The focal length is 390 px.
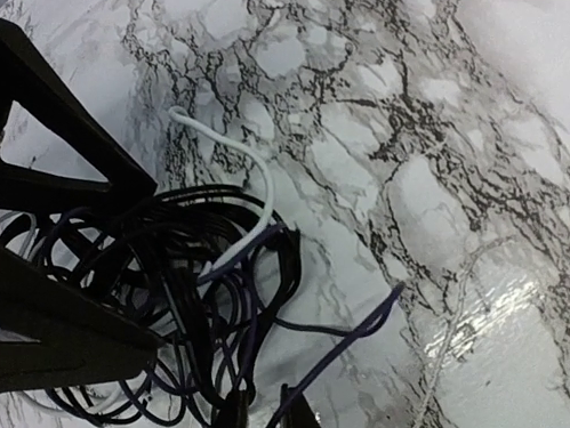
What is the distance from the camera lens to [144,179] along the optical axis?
0.408 feet

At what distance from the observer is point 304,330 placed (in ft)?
0.408

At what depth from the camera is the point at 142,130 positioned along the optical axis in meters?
0.169

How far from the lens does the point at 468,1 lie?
5.62 inches

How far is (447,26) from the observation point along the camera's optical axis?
0.142 m

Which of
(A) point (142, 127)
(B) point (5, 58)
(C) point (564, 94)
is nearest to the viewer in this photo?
(B) point (5, 58)

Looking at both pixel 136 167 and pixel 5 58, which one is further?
pixel 136 167

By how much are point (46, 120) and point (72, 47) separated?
0.144m

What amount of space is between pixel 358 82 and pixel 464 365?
10.8 centimetres

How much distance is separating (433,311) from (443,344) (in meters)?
0.011

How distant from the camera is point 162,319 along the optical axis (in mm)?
125

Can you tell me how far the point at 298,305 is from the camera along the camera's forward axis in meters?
0.127

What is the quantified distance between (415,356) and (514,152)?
0.077 meters

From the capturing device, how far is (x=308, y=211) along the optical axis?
0.446 feet

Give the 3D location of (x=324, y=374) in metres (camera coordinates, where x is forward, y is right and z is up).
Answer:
(0.118, 0.013, -0.051)

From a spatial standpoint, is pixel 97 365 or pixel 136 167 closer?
pixel 97 365

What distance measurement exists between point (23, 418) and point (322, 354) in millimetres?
149

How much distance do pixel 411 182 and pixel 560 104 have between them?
0.226 feet

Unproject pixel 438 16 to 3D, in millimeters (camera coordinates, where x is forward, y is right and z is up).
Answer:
(145, 66, 83)

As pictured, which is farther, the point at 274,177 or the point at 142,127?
the point at 142,127

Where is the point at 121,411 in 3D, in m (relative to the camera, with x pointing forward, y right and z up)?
(0.131, -0.063, -0.078)

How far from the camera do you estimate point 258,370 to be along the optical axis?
12.4 cm

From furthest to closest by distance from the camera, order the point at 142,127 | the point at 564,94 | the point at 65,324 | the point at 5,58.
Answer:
the point at 142,127
the point at 564,94
the point at 5,58
the point at 65,324
